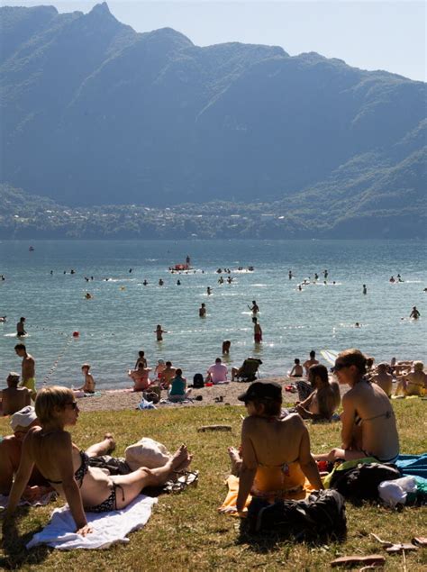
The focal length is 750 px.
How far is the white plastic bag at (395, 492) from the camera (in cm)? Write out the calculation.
Opposite edges: (379, 496), (417, 487)
Actual span ≈ 36.9 cm
Span in pixels = √((417 - 379)² + (496 - 487)²) = 39 px
Depth = focal length × actual span / span in pixels = 750 × 36.9 / 39 = 709.6 cm
